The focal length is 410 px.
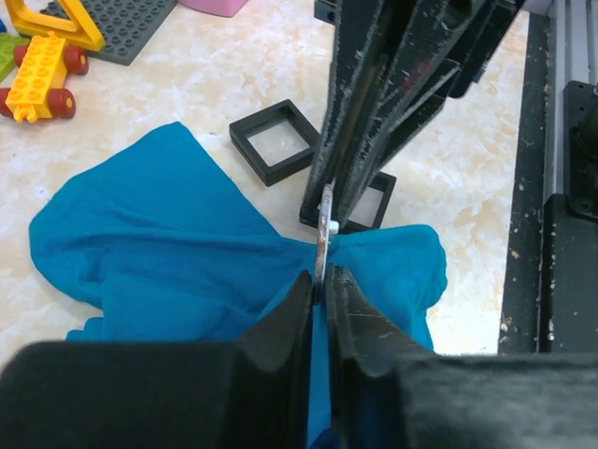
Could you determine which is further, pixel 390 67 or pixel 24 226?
pixel 24 226

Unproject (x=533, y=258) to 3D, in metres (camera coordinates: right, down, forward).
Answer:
(0.221, 0.032, 0.366)

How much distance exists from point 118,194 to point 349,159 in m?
0.286

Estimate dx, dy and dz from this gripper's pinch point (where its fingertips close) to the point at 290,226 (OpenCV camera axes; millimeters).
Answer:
(-17, -17, 210)

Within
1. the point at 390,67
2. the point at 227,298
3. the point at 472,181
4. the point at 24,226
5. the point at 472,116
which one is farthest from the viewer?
the point at 472,116

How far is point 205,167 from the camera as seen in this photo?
385mm

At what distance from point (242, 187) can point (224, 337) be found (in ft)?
0.491

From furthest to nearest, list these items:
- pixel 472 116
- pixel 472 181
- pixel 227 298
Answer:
pixel 472 116, pixel 472 181, pixel 227 298

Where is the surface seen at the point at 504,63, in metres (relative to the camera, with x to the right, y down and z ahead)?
(0.257, -0.202, 0.487)

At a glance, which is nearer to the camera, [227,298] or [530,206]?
[227,298]

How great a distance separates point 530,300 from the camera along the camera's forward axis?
344 millimetres

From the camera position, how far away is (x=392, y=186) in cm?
36.3

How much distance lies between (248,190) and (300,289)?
267 mm

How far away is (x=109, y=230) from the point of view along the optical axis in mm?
325

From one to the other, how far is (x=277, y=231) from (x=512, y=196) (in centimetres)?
23.3

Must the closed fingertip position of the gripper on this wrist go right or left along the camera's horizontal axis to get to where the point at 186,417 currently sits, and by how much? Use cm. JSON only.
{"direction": "left", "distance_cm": 1.8}

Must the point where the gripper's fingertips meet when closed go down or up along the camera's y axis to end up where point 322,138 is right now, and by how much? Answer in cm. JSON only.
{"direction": "up", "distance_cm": 4.9}

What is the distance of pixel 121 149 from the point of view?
0.398 m

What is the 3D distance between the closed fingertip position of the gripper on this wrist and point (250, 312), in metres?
0.166

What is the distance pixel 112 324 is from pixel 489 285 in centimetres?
29.0

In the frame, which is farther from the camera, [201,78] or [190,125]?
[201,78]

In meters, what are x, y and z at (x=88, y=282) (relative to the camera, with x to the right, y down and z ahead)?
(-0.154, 0.042, 0.304)

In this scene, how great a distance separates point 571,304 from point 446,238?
11.6 cm

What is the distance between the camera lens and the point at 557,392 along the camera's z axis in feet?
0.098

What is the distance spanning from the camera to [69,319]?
0.313 m

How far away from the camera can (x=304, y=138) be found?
40.9 centimetres

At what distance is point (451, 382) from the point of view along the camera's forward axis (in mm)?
31
